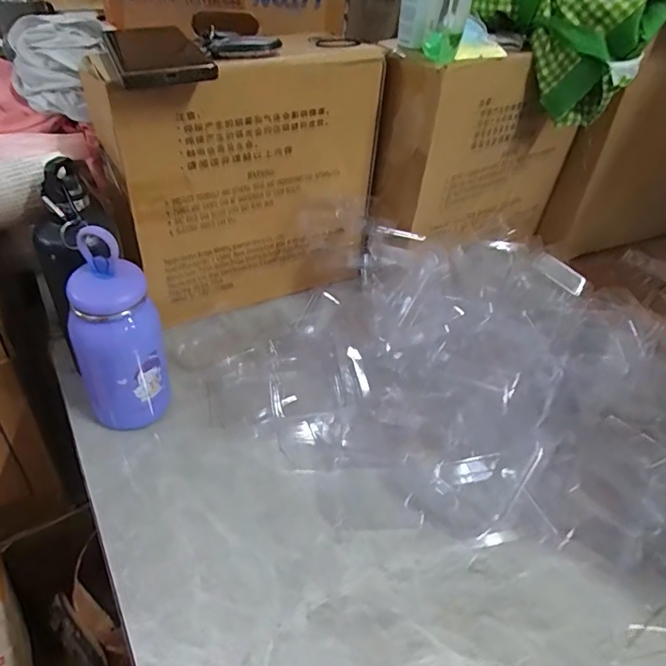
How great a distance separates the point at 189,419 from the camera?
47.3cm

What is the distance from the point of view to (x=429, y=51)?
494 millimetres

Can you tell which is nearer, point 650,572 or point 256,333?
point 650,572

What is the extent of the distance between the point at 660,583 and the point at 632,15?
49.9cm

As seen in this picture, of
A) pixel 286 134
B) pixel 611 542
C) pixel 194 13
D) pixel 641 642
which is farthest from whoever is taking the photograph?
pixel 194 13

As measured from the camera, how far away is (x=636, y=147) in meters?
0.70

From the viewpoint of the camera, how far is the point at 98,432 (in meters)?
0.45

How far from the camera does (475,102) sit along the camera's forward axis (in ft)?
1.72

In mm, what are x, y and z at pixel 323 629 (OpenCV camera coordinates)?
(-8, 205, 350)

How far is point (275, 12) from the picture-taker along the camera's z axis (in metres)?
0.64

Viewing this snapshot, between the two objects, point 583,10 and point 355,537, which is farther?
point 583,10

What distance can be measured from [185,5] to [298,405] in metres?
0.56

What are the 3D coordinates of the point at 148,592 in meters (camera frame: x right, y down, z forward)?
(-0.136, 0.189, 0.355)

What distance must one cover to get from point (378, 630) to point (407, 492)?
108 mm

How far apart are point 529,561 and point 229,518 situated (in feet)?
0.78

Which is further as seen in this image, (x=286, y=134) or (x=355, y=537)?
(x=286, y=134)

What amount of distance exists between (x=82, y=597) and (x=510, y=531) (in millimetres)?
519

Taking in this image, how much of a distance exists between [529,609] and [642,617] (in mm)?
80

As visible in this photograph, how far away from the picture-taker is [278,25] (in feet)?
2.15

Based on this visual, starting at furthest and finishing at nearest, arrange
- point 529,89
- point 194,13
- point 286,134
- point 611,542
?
point 194,13
point 529,89
point 286,134
point 611,542

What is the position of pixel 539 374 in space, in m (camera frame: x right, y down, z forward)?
(0.191, 0.039, 0.488)

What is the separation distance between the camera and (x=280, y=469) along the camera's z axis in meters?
0.44

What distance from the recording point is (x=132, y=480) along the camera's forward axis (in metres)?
0.42
